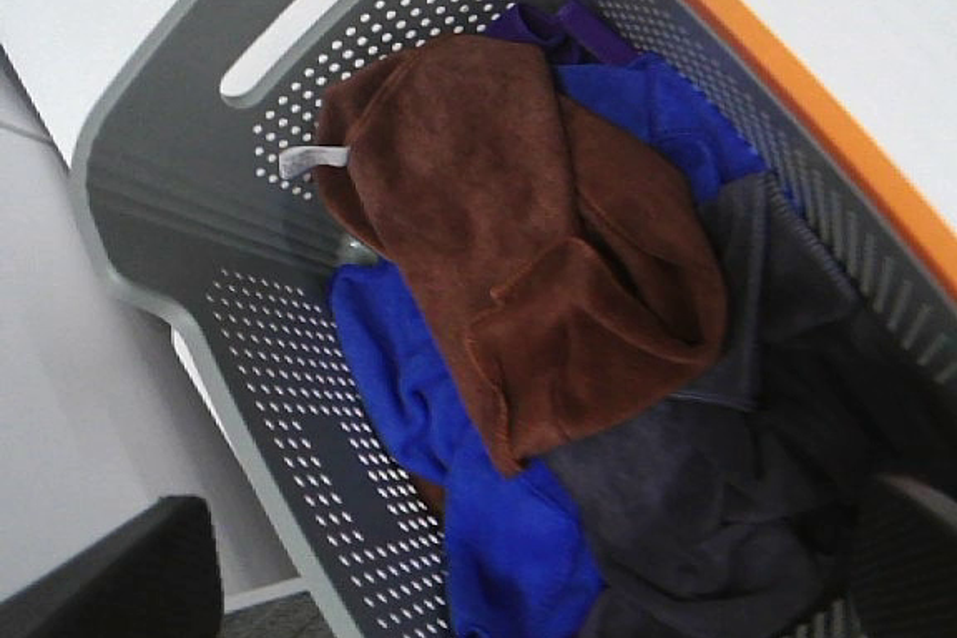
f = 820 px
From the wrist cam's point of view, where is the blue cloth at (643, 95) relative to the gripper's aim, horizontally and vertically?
Right 6.3cm, then up 3.6cm
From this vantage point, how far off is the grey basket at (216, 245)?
About 44.5cm
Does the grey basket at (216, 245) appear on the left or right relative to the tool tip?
Left
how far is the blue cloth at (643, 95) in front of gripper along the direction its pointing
About 32.7cm
